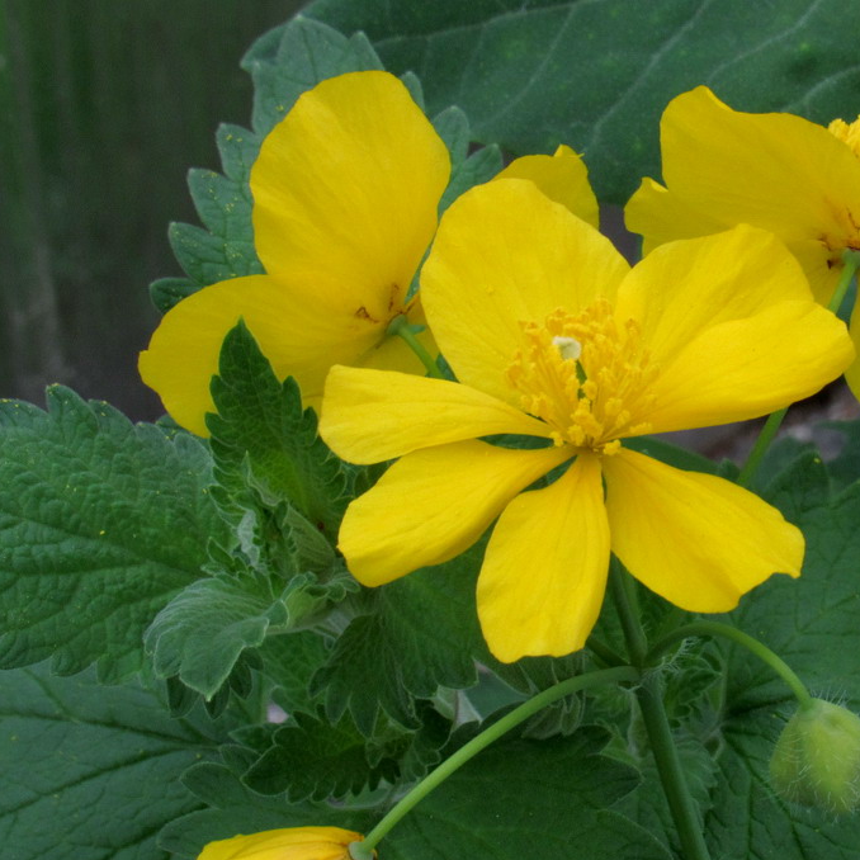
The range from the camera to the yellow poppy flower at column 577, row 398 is 4.5 in.
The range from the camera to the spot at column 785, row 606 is 5.8 in.
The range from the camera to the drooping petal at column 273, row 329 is 4.7 in.
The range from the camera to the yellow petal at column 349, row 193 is 4.6 in.
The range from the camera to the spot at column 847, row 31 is 6.5 in.
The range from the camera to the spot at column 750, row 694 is 5.6 in.
